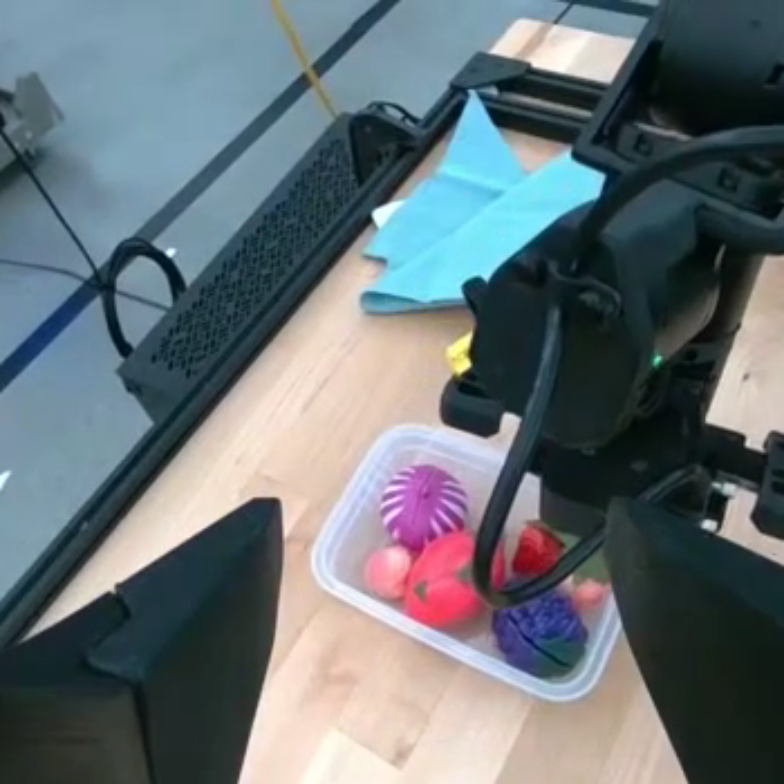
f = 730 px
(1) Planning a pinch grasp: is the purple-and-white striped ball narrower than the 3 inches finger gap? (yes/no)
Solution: yes
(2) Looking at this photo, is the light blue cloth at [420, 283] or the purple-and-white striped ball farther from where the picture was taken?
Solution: the light blue cloth
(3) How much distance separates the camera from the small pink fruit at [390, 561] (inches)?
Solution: ~17.3 inches
